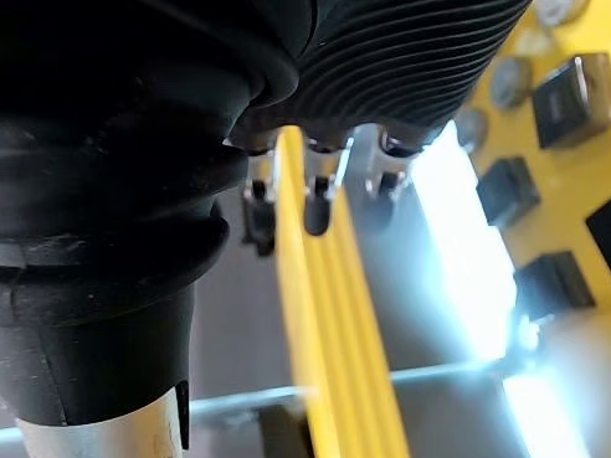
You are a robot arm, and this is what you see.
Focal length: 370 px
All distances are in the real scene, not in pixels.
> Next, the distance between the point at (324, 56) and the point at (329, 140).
2.3 inches
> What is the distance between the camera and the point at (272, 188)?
6.7 inches
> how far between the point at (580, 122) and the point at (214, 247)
28.5 inches
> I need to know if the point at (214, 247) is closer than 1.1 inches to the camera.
No
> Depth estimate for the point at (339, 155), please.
6.3 inches
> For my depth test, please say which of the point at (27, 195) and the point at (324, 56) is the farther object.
The point at (324, 56)
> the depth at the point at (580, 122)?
24.8 inches
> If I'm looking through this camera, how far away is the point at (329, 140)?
5.5 inches
